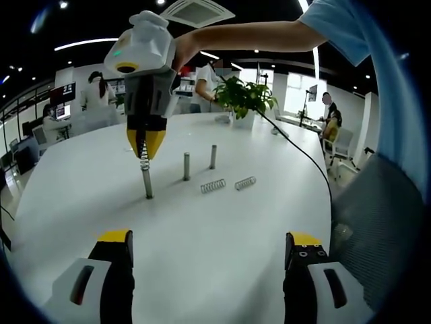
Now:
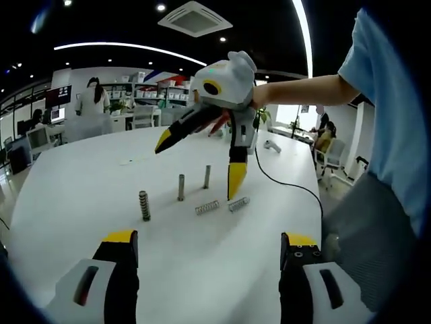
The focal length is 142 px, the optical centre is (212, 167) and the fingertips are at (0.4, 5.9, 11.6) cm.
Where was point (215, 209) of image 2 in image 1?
[221, 188]
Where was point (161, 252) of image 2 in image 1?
[163, 230]
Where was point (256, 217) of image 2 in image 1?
[263, 196]
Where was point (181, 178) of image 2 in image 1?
[186, 158]
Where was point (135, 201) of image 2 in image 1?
[138, 182]
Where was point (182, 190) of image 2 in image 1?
[187, 170]
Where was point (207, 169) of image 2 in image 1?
[213, 149]
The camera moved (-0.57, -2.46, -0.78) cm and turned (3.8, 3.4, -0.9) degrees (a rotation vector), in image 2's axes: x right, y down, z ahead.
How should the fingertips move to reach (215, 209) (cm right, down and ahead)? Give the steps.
In image 1: (221, 188)
Lens distortion: too large to triangulate
Depth ≈ 28.1 cm
Right of the camera ≈ 0.6 cm
Down from the camera ≈ 8.6 cm
Offset = (right, down, depth) − fingertips = (0.6, 8.6, 28.1) − (0.4, 5.9, 11.6) = (0.2, 2.7, 16.5) cm
Between the fingers? no
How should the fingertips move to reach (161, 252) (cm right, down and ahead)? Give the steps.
In image 1: (163, 230)
Lens distortion: too large to triangulate
Depth ≈ 17.2 cm
Right of the camera ≈ -7.3 cm
Down from the camera ≈ 12.3 cm
Offset = (right, down, depth) − fingertips = (-7.3, 12.3, 17.2) − (0.4, 5.9, 11.6) = (-7.7, 6.4, 5.6) cm
Between the fingers? no
